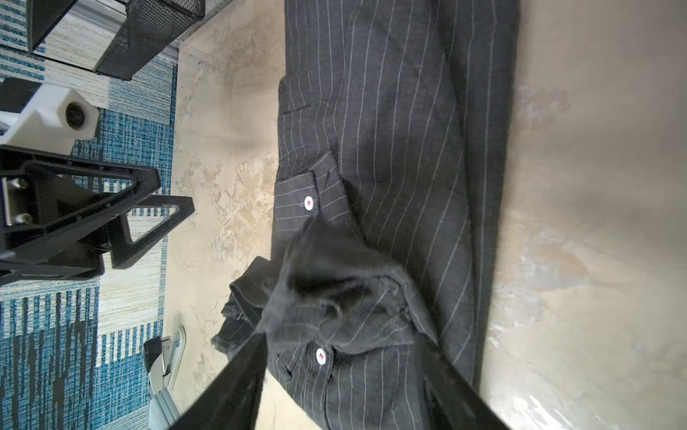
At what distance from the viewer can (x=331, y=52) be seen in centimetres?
21.5

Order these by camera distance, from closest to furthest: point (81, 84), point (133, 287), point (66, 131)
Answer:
point (66, 131)
point (81, 84)
point (133, 287)

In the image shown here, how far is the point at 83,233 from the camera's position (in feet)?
0.498

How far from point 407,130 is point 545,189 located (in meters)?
0.082

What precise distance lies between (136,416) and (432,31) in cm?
95.3

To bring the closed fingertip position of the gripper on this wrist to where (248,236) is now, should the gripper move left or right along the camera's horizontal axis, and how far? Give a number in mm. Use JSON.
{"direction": "left", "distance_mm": 122}

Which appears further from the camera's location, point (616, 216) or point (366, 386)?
point (366, 386)

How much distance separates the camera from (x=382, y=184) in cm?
17.8

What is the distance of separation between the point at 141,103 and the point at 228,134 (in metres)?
0.354

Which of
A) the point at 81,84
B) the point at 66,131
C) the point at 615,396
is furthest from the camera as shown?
the point at 81,84

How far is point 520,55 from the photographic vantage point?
143 mm

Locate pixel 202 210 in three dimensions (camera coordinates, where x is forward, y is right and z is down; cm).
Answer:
(42.5, -24.2, -0.4)

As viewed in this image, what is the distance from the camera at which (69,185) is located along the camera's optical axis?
190 mm

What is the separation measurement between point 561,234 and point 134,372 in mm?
870

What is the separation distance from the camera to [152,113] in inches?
22.17

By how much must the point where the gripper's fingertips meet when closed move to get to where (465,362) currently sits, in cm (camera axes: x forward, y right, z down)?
(4.4, 7.3, 3.0)

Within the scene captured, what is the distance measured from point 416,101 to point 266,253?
0.774 feet

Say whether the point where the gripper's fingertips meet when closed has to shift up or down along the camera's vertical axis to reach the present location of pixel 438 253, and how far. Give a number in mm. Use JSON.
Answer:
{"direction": "up", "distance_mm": 27}

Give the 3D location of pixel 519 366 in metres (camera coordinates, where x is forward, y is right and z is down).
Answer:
(0.140, 0.105, 0.084)

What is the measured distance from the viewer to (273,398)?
0.948 feet

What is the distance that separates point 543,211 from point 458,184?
0.161 ft

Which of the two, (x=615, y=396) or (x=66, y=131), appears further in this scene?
(x=66, y=131)

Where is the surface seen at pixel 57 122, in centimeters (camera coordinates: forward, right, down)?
(19.0, -22.3, -6.7)

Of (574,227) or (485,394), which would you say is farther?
(485,394)

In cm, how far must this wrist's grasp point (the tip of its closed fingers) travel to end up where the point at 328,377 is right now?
11.7

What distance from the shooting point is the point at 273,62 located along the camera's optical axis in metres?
0.297

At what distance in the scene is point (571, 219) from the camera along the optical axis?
127 millimetres
